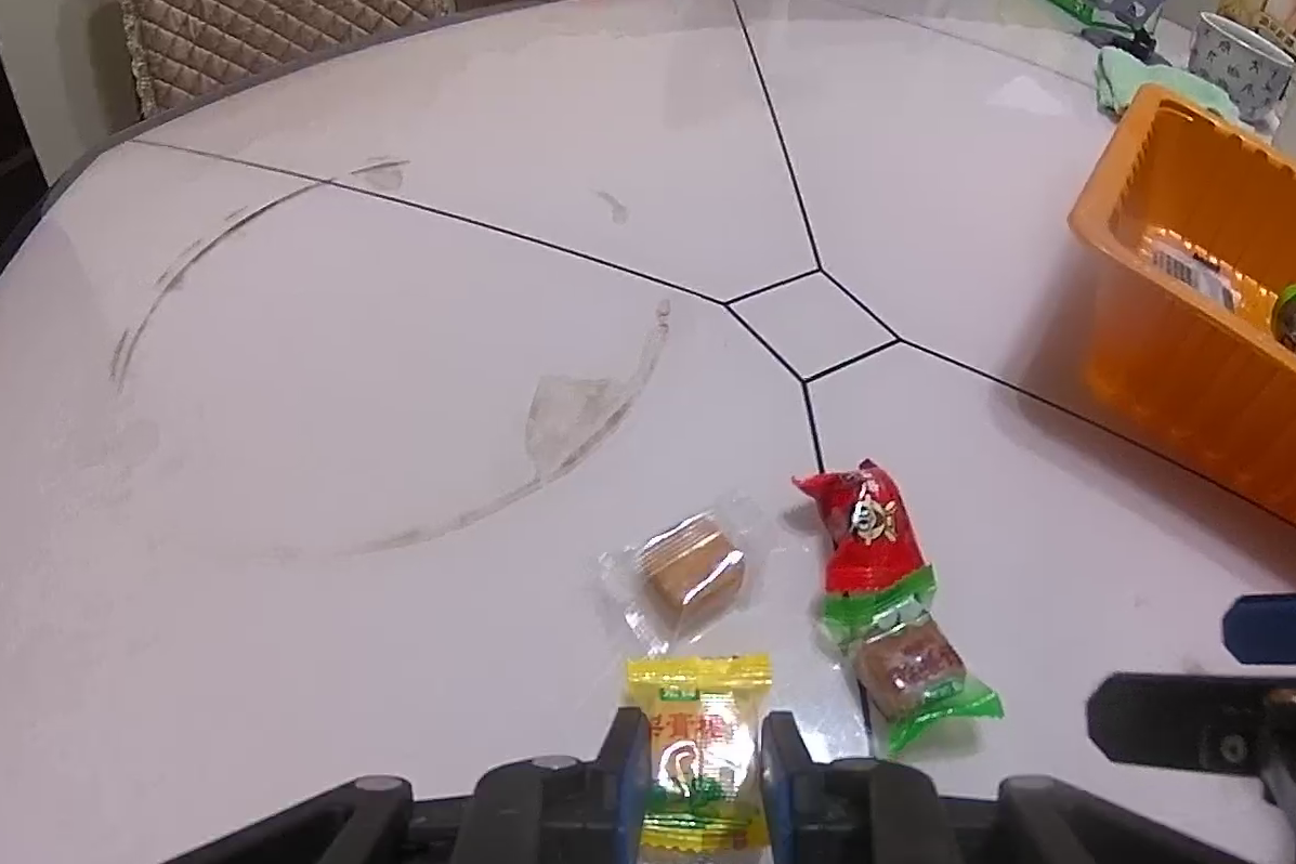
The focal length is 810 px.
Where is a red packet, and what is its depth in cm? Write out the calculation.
Position in the image: (860, 504)
Edge pixels: (844, 473), (879, 591)
Size in the image = sqrt((879 - 844)**2 + (591 - 473)**2) = 123 px
Physical size ~ 3.3 cm
Depth = focal length * physical size / size in the image = 810 * 3.3 / 123 = 21.7 cm
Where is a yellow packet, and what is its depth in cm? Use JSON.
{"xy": [704, 704], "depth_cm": 16.9}
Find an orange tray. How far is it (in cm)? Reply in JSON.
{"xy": [1203, 376], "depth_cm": 22.5}
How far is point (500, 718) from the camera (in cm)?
18.7
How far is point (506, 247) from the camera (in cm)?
28.9
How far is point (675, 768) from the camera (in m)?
0.156
